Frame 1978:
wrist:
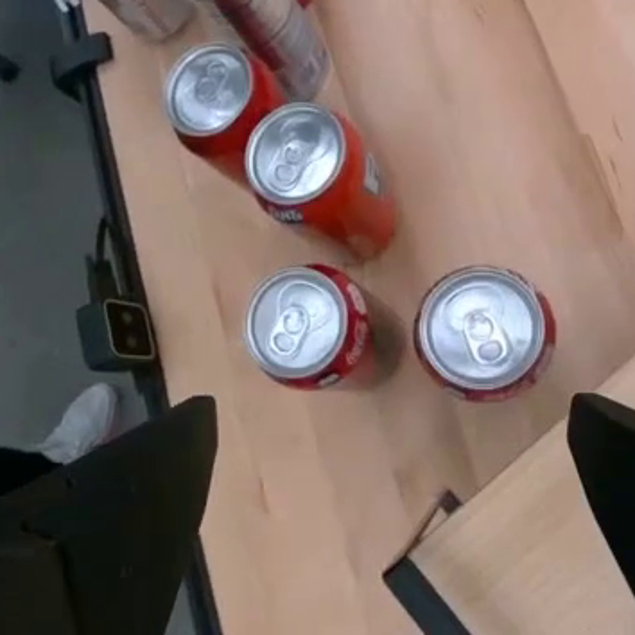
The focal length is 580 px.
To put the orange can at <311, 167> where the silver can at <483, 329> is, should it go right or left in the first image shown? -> right
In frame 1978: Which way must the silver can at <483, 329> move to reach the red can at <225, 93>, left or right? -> left
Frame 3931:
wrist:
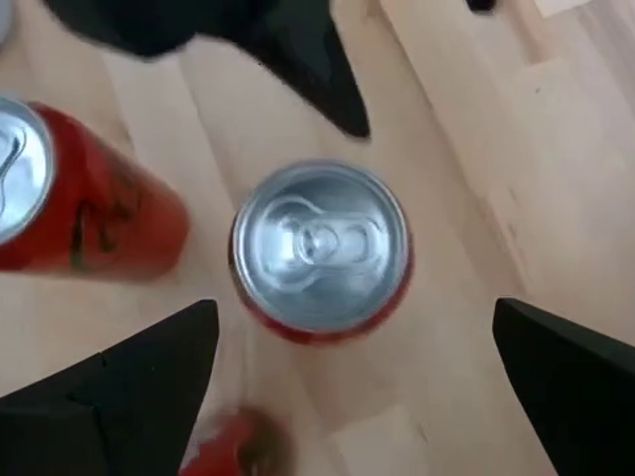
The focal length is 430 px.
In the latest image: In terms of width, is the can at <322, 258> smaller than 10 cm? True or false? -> True.
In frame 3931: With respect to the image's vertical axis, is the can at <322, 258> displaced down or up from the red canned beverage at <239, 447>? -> up
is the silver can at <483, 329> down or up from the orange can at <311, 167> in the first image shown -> down
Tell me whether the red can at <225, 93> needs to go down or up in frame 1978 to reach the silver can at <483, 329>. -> down
